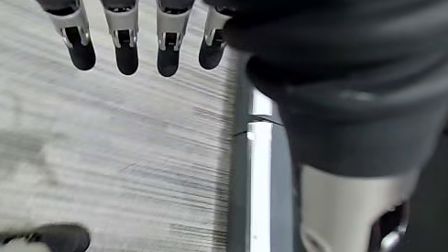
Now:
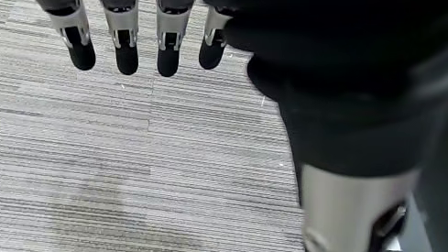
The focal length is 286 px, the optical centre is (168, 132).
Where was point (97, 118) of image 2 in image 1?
out of view
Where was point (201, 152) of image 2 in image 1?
hidden
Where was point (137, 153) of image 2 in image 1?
hidden
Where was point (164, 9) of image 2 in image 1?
on the gripper
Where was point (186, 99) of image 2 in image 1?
out of view
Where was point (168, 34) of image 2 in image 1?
on the gripper
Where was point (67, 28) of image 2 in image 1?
on the gripper
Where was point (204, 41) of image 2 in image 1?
on the gripper
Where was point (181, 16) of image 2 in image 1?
on the gripper
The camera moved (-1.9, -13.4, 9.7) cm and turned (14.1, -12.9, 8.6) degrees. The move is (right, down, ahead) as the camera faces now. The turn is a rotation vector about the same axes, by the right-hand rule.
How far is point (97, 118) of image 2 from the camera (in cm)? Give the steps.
Same point in image 1: out of view, so can't triangulate
Estimated depth ≈ 73.3 cm
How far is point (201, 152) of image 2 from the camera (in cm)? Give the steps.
Same point in image 1: hidden, so can't triangulate
Estimated depth ≈ 72.7 cm
